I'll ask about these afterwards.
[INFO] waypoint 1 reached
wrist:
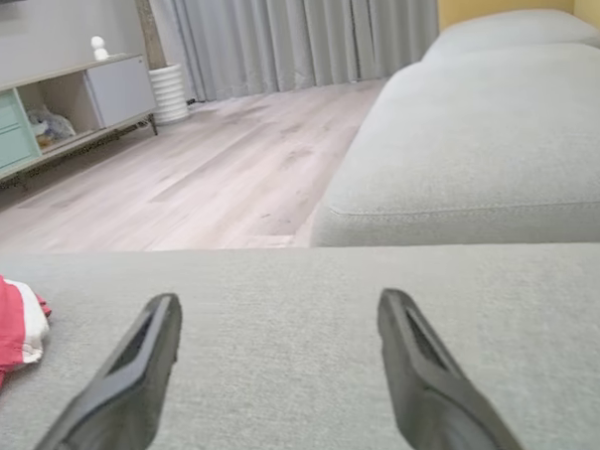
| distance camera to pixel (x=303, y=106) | 3.14m. |
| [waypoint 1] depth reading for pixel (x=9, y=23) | 2.53m. |
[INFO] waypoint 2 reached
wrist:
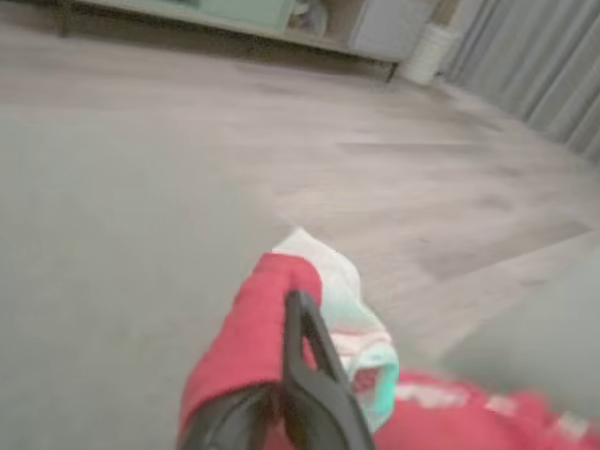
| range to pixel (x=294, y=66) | 2.64m. |
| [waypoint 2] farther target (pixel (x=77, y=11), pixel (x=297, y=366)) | Pixel (x=77, y=11). |
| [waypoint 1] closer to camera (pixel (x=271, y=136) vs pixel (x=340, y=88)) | Pixel (x=271, y=136). |
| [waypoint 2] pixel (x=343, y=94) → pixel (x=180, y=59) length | 0.82m. |
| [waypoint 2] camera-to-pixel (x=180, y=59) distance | 2.06m. |
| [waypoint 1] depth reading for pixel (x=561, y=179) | 0.55m. |
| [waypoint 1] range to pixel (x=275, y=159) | 2.11m. |
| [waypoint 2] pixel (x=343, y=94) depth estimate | 2.48m. |
